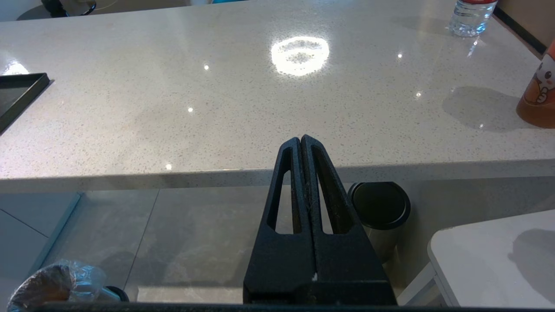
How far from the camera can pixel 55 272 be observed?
870 millimetres

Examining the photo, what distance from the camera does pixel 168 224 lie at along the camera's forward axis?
1.246 m

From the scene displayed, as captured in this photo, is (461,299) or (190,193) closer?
(461,299)

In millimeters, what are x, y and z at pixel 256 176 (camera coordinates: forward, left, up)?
(375, 30, -23)

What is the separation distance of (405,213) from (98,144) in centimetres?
83.0

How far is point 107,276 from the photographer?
44.10 inches

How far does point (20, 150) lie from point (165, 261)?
2.709 feet

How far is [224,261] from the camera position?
3.677 ft

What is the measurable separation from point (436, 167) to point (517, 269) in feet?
0.537

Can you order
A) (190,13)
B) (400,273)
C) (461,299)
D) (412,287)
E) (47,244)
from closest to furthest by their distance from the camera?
(461,299), (412,287), (190,13), (400,273), (47,244)

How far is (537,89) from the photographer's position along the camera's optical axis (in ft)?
1.158

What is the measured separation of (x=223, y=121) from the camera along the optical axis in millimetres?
439

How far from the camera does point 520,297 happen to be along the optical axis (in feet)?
1.081

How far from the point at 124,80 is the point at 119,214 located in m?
0.969

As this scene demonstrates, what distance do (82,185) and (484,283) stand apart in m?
0.558

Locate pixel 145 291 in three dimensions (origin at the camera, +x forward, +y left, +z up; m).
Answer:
(1.071, 0.517, -0.513)

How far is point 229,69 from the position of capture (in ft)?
1.759

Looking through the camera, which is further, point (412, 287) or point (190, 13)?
point (190, 13)

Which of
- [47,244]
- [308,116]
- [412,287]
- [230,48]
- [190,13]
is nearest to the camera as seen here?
[308,116]

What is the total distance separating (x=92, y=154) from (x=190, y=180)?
16.7 cm

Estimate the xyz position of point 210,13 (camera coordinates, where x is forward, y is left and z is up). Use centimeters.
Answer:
(72.1, 17.9, 38.1)

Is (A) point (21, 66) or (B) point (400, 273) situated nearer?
(A) point (21, 66)

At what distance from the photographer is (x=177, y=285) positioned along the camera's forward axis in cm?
107.2
